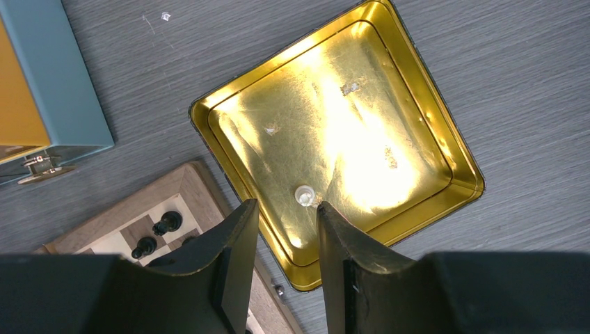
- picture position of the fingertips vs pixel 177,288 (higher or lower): higher
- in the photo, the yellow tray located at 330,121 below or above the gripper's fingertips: above
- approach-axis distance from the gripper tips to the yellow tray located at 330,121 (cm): 13
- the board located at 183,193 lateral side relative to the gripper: left
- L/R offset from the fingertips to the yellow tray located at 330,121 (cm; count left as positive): -4
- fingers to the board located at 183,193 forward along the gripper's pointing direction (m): 0.07
